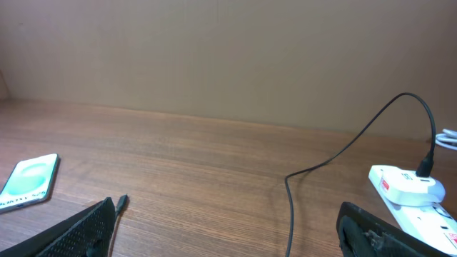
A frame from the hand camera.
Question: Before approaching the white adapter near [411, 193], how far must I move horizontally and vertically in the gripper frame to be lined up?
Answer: right 0.246 m, down 0.136 m

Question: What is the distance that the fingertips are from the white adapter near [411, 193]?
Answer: ~0.329 m

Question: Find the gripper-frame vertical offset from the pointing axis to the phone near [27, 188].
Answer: down 0.178 m

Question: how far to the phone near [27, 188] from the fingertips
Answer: ~0.440 m

